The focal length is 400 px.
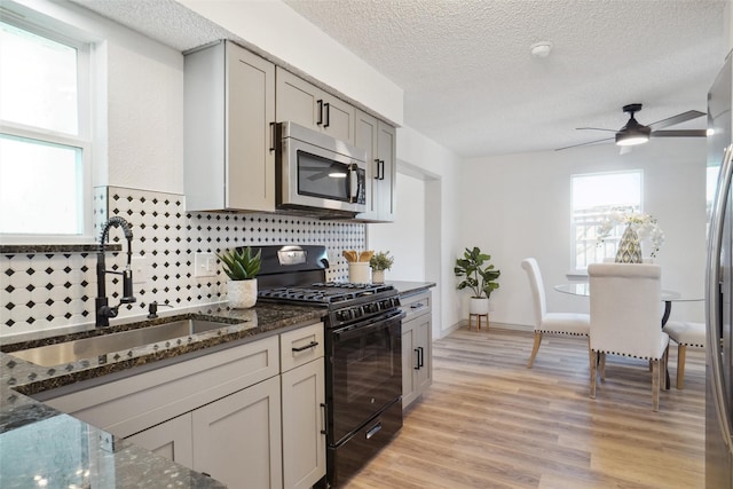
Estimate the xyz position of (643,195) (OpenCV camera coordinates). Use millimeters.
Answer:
(3354, -597, 4883)

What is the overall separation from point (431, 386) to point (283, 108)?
8.35ft

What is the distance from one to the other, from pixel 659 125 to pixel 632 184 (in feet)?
6.40

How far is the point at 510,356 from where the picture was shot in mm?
4352

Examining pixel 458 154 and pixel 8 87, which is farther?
pixel 458 154

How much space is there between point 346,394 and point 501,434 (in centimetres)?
119

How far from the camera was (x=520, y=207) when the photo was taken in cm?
562

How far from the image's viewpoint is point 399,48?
102 inches

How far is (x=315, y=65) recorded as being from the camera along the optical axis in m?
2.31

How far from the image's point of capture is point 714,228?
4.86ft

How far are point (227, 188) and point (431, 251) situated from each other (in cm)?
369

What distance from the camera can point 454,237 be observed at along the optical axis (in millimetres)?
5641

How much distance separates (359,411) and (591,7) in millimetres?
2501

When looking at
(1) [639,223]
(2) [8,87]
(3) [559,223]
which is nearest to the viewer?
(2) [8,87]

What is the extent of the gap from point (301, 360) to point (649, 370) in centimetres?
357

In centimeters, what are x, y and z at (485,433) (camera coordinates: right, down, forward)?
(77, 122, 261)

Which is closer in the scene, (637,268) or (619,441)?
(619,441)

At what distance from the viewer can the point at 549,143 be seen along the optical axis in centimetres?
504

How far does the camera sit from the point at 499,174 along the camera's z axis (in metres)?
5.74

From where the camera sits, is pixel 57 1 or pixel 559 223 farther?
pixel 559 223

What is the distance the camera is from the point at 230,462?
1.49 metres

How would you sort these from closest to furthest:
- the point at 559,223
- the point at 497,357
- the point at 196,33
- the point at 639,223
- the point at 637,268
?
1. the point at 196,33
2. the point at 637,268
3. the point at 639,223
4. the point at 497,357
5. the point at 559,223

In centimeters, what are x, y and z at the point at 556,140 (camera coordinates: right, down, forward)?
(230, -126, 488)
